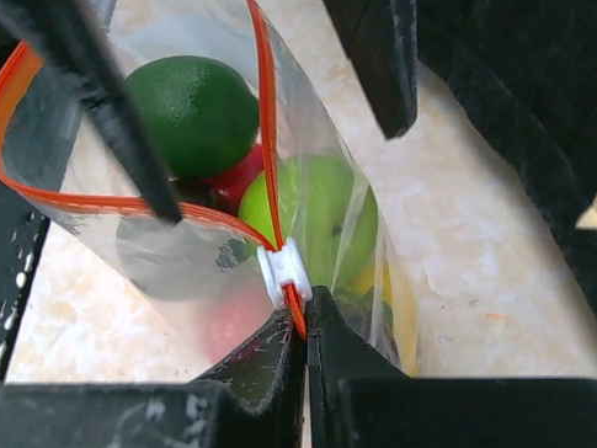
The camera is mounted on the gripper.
Of the two, the spot at (387,176) and the spot at (558,79), which one is farther back?
Answer: The spot at (387,176) is further away.
Identify whichever of the spot at (127,91) and the spot at (364,163) lies farther from the camera.
Answer: The spot at (364,163) is further away.
Given the spot at (336,339) and the spot at (515,201), return the one farther from the camera.
Answer: That would be the spot at (515,201).
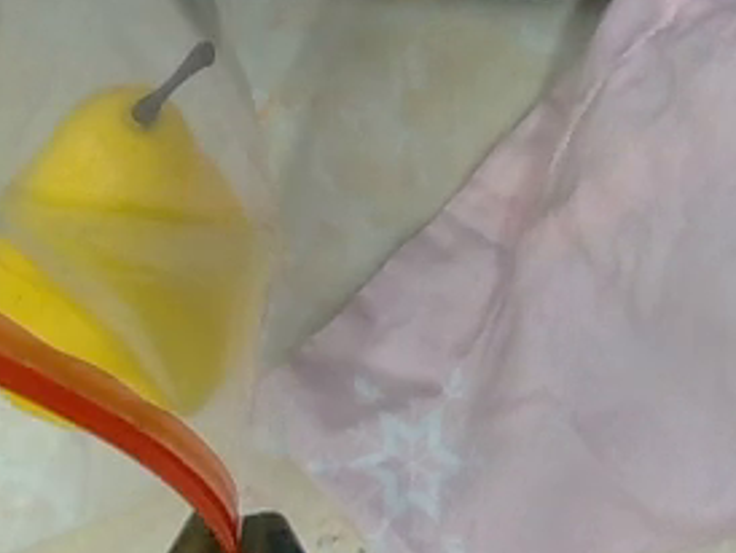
Of the two, the spot at (55,457) and the spot at (664,122), which one is farther back?
Answer: The spot at (55,457) is further away.
Identify whichever of the spot at (291,216) and the spot at (581,240) lies farther from the camera.
Answer: The spot at (291,216) is further away.
Given the spot at (267,76) and the spot at (691,433), return the one farther from the camera.
Answer: That would be the spot at (267,76).
